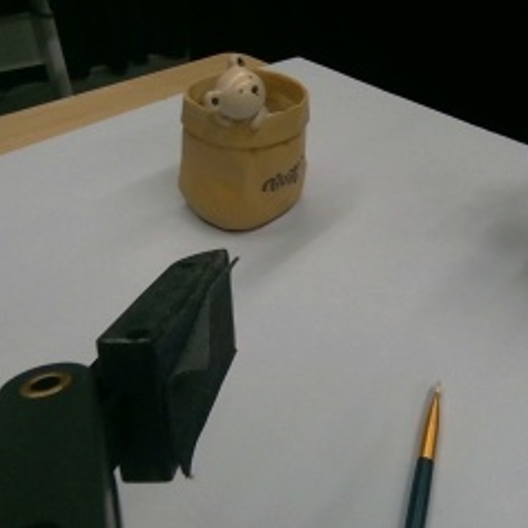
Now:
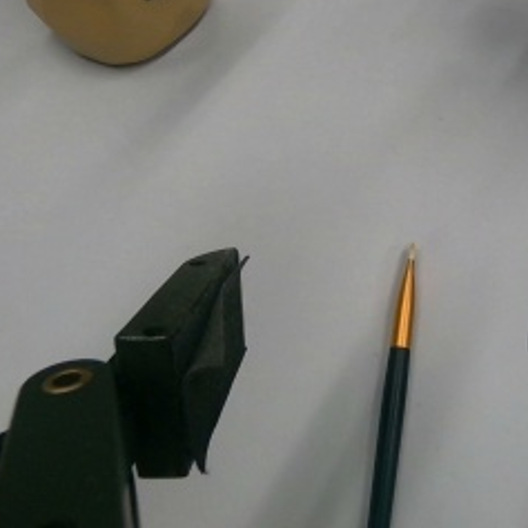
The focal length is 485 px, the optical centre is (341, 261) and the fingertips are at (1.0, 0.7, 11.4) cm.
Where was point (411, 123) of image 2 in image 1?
[441, 296]
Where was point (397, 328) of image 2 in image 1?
[424, 443]
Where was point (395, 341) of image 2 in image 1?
[422, 454]
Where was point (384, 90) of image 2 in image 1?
[421, 270]
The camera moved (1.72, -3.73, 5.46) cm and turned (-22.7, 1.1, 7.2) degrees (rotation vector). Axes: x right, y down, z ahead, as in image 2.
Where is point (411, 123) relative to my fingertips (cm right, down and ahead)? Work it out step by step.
Match in image 1: (441, 296)
Lens distortion: small
Corrected for the turn = (441, 296) rotated by (22.7, -1.1, -7.2) degrees = (428, 85)
Parallax in y = 85 - 123 = -38 px
Pixels from centre = 85 - 261 = -176 px
Depth = (focal length × move down - pixels from centre × move ahead) / parallax = (485 × (-3.73) - (-176) × 5.46) / (-38) = (-1809.05 - (-960.96)) / (-38) = -848.09 / (-38) = 22.3 cm
Right of the camera = (x - centre x) × depth / focal length = (411 - 341) × 22.3 / 485 = 3.2 cm
Down from the camera = (y - centre y) × depth / focal length = (123 - 261) × 22.3 / 485 = -6.3 cm
From the fingertips = (right, down, depth) - fingertips = (3.2, -6.3, 22.3) - (1.0, 0.7, 11.4) = (2.2, -7.0, 10.9) cm
If I closed now, would that point be between the fingertips? no
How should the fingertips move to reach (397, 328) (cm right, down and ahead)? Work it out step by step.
Match in image 1: (424, 443)
Lens distortion: small
Corrected for the turn = (424, 443) rotated by (22.7, -1.1, -7.2) degrees = (419, 233)
Parallax in y = 233 - 328 = -95 px
Pixels from centre = 233 - 261 = -28 px
Depth = (focal length × move down - pixels from centre × move ahead) / parallax = (485 × (-3.73) - (-28) × 5.46) / (-95) = (-1809.05 - (-152.88)) / (-95) = -1656.17 / (-95) = 17.4 cm
Right of the camera = (x - centre x) × depth / focal length = (397 - 341) × 17.4 / 485 = 2.0 cm
Down from the camera = (y - centre y) × depth / focal length = (328 - 261) × 17.4 / 485 = 2.4 cm
From the fingertips = (right, down, depth) - fingertips = (2.0, 2.4, 17.4) - (1.0, 0.7, 11.4) = (1.0, 1.7, 6.0) cm
If I closed now, would that point be between the fingertips? no
